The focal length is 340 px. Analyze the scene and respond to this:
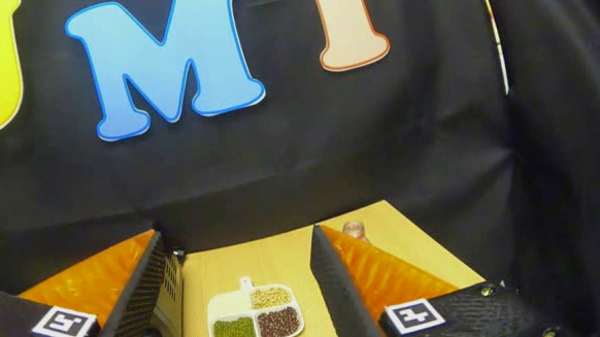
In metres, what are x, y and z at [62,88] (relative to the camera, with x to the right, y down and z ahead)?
(-0.460, -0.159, 0.503)

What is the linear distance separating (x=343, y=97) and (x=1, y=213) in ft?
2.845

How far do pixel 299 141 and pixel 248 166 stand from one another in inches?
4.80

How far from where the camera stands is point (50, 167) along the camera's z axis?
1.826 feet

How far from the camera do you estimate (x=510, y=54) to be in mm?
671

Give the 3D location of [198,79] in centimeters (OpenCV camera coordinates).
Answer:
(-19.2, -18.9, 58.4)

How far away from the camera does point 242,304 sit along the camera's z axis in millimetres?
554

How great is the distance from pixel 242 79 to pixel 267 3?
7.13 inches

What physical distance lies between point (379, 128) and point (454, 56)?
273mm

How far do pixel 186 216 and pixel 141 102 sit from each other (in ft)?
0.984

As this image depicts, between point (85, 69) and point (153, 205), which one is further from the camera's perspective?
point (153, 205)

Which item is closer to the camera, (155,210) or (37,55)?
(37,55)

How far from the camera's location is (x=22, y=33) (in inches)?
16.71

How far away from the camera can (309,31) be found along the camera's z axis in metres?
0.614

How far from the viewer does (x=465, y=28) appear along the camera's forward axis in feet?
2.215

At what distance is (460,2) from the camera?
64.7 cm

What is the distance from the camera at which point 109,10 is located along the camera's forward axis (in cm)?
47.1

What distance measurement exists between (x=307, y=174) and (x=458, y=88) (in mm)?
439

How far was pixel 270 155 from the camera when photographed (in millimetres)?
696

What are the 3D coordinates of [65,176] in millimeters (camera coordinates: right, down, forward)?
(-487, 47, 577)
